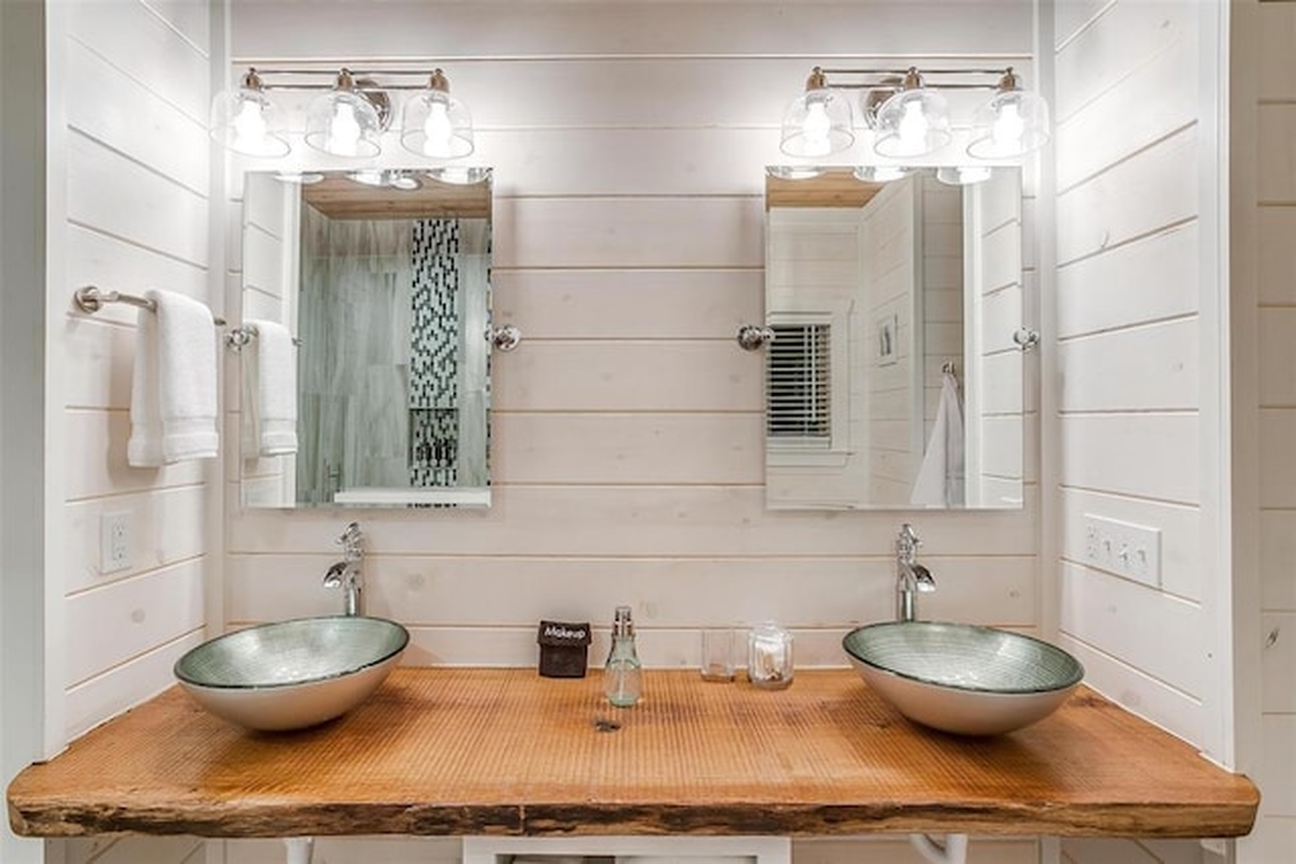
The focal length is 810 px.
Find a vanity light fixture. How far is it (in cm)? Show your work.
Location: (914, 114)
Edge pixels: (784, 112), (1047, 114)
Size in pixels = sqrt((1047 - 784)^2 + (114 - 112)^2) = 263 px
Actual size ≈ 54.7 cm
Depth = focal length * actual size / size in pixels = 810 * 54.7 / 263 = 168.5 cm
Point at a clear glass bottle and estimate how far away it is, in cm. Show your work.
Location: (622, 662)
Edge pixels: (622, 606), (624, 707)
Size in pixels = sqrt((624 - 622)^2 + (707 - 606)^2) = 101 px
Actual size ≈ 19.9 cm
Depth = focal length * actual size / size in pixels = 810 * 19.9 / 101 = 159.6 cm
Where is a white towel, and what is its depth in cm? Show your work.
Location: (173, 383)
Edge pixels: (169, 464), (179, 294)
Size in pixels = sqrt((179 - 169)^2 + (464 - 294)^2) = 170 px
Actual size ≈ 32.1 cm
Depth = focal length * actual size / size in pixels = 810 * 32.1 / 170 = 152.9 cm
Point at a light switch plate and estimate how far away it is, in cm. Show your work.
Location: (1122, 549)
Edge pixels: (1084, 529), (1159, 567)
Size in pixels = sqrt((1159 - 1084)^2 + (567 - 529)^2) = 84 px
Actual size ≈ 16.0 cm
Depth = focal length * actual size / size in pixels = 810 * 16.0 / 84 = 154.3 cm
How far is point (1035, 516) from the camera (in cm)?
177.2
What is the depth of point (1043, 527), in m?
1.762
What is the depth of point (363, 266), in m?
1.782
